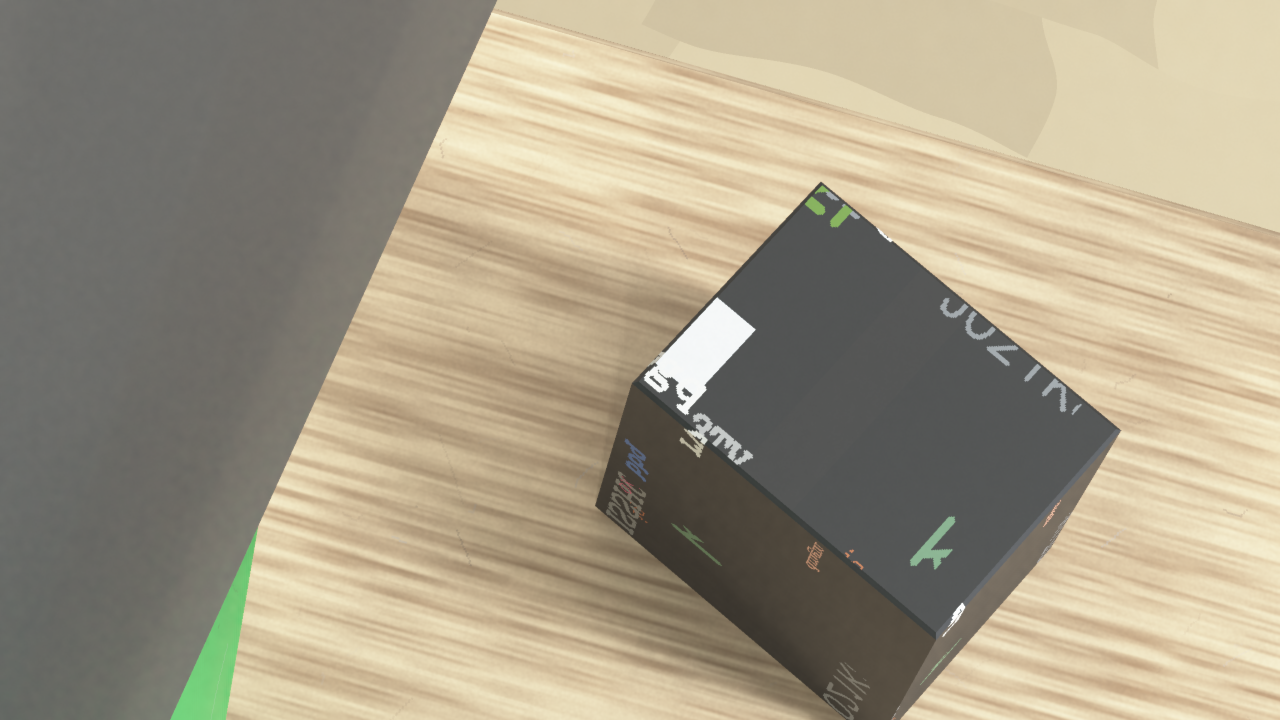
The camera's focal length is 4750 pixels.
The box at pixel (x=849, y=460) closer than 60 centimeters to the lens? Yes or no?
No
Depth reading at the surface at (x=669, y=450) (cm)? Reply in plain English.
The depth is 83.6 centimeters.
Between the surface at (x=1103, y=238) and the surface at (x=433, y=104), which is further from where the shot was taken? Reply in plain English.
The surface at (x=1103, y=238), by depth.
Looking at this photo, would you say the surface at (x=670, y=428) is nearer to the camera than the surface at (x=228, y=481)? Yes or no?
No
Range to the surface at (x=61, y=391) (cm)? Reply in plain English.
43.7 centimeters.
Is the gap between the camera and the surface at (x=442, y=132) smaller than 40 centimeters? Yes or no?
No
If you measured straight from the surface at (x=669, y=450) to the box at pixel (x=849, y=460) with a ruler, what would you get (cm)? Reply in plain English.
My estimate is 3.4 centimeters.
